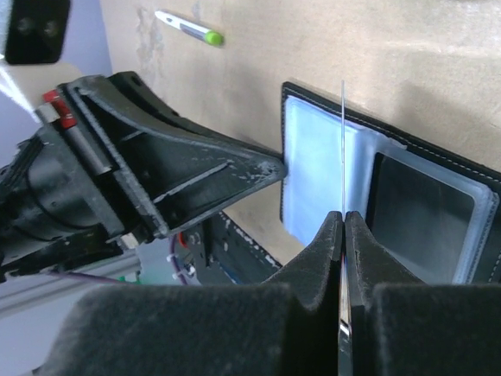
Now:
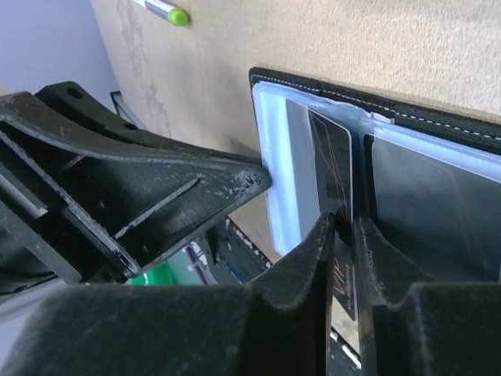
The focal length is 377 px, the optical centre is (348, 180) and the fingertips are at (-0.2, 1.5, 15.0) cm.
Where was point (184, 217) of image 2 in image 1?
[209, 194]
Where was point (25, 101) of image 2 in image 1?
[102, 82]
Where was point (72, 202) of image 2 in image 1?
[126, 168]
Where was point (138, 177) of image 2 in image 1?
[178, 156]
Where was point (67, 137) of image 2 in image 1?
[131, 115]
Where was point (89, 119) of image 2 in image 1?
[147, 103]
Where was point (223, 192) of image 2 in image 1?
[246, 176]
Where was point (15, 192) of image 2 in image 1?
[88, 151]
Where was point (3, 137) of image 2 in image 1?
[84, 108]
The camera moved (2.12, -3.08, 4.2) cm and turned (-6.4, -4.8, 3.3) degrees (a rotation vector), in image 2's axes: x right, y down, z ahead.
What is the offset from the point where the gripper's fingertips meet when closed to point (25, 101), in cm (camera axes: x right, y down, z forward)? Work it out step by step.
Same point in image 1: (102, 82)
Lens distortion: small
With the camera's turn undone = (102, 82) rotated by (6.4, 4.8, -3.3) degrees = (131, 55)
Disparity in x = 131 - 25 = 106 px
Pixels from centre = 131 - 348 = -217 px
Depth = (focal length × move right - pixels from centre × move ahead) / disparity = (377 × 2.12 - (-217) × 4.2) / 106 = (799.24 - (-911.4)) / 106 = 1710.64 / 106 = 16.1 cm
Right of the camera ≈ -14.0 cm
Down from the camera ≈ -3.4 cm
From the fingertips = (right, down, depth) - fingertips = (-14.0, -3.4, 16.1) - (-0.2, 1.5, 15.0) = (-13.8, -4.9, 1.1) cm
Between the fingers? no
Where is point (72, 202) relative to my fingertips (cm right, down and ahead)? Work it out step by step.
Same point in image 1: (126, 168)
Lens distortion: small
With the camera's turn undone = (126, 168) rotated by (6.4, 4.8, -3.3) degrees = (164, 139)
Disparity in x = 164 - 72 = 92 px
Pixels from centre = 164 - 348 = -184 px
Depth = (focal length × move right - pixels from centre × move ahead) / disparity = (377 × 2.12 - (-184) × 4.2) / 92 = (799.24 - (-772.8)) / 92 = 1572.04 / 92 = 17.1 cm
Right of the camera ≈ -12.7 cm
Down from the camera ≈ 1.0 cm
From the fingertips = (right, down, depth) - fingertips = (-12.7, 1.0, 17.1) - (-0.2, 1.5, 15.0) = (-12.5, -0.5, 2.1) cm
Between the fingers? no
